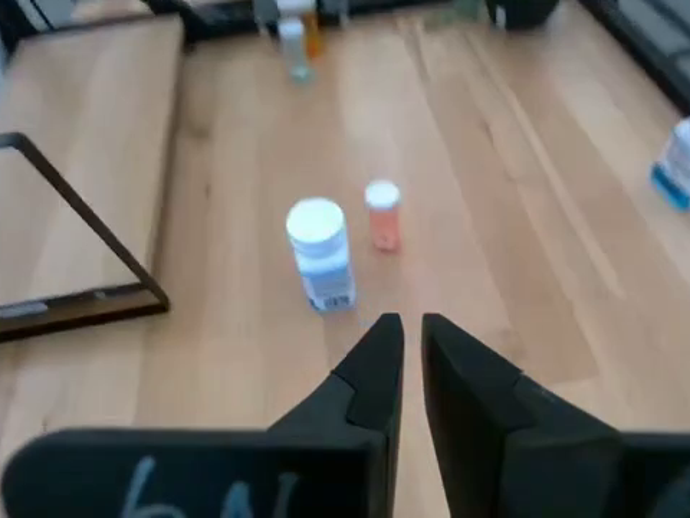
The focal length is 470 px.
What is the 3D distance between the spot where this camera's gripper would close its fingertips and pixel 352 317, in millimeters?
257

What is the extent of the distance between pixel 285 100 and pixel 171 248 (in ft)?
0.737

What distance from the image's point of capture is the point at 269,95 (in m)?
0.547

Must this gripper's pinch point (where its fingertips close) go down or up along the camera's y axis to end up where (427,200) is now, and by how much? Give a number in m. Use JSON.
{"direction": "up", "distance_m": 0.071}

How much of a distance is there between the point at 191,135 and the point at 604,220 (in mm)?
426

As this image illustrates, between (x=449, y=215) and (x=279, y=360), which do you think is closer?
(x=279, y=360)

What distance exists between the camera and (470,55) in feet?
1.807

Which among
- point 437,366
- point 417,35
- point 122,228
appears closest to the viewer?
point 437,366

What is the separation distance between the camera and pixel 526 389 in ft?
0.224

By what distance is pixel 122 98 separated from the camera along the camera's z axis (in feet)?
1.650

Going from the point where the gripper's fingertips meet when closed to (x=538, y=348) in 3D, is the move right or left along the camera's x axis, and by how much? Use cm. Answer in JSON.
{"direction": "right", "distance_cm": 12.3}

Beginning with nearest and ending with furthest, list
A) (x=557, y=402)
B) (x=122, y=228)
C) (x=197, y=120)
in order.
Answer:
(x=557, y=402) < (x=122, y=228) < (x=197, y=120)

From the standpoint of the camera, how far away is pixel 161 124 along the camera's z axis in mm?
467

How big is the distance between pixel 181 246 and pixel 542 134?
1.200ft

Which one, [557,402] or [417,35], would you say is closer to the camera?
[557,402]

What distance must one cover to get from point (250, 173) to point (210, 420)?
0.245 meters

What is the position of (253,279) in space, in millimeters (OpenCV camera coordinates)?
(-76, 17, 396)

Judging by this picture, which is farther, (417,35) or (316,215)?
(417,35)

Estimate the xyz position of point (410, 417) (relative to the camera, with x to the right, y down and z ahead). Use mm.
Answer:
(44, 107, 313)

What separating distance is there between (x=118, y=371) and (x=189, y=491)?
14.49 inches

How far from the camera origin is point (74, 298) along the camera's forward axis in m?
0.359

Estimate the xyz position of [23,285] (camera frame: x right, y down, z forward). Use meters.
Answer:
(-0.245, 0.020, 0.365)

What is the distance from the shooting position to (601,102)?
0.474 m

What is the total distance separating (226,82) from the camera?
1.879 ft

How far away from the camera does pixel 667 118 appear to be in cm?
44.9

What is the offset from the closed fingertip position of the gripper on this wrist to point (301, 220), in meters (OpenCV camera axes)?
(-0.045, -0.043, 0.205)

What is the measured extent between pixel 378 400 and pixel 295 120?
0.485 metres
